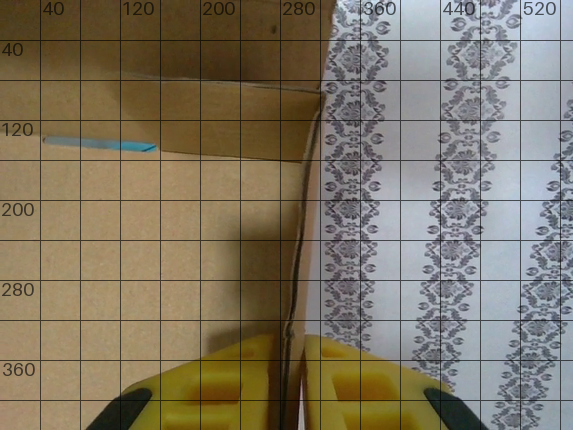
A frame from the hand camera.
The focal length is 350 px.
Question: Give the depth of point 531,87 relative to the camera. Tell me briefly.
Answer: About 0.388 m.

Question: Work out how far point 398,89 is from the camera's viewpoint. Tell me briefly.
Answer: Its depth is about 0.403 m.

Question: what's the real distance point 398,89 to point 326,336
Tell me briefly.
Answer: Straight line: 0.364 m.

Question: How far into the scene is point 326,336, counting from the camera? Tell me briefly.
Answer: Roughly 0.542 m.

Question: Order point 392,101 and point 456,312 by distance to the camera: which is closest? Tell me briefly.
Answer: It looks like point 392,101 is nearer.

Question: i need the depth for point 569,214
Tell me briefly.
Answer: About 0.434 m from the camera.

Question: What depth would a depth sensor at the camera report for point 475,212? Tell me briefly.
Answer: It's about 0.447 m away.

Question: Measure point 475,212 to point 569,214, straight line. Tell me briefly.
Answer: It's about 0.112 m.

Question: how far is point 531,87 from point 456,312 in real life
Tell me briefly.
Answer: 0.304 m or so.

